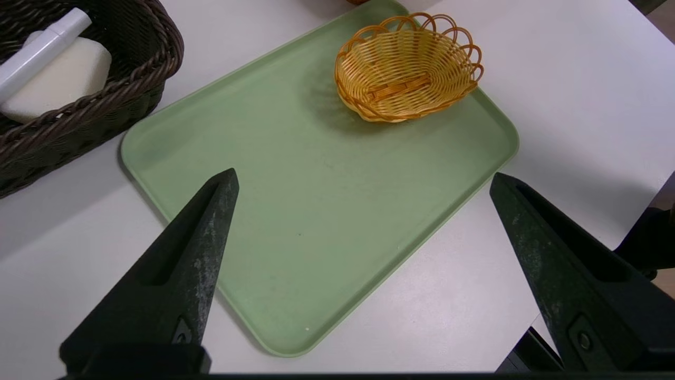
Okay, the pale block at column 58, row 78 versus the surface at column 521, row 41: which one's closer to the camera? the pale block at column 58, row 78
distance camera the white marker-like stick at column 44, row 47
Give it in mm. approx. 280 millimeters
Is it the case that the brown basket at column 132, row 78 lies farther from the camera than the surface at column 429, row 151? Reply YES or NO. NO
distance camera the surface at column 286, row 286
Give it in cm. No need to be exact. approx. 32 centimeters
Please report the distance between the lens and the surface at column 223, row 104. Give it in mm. approx. 362 millimeters
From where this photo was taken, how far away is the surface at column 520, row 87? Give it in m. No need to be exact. approx. 0.46 meters
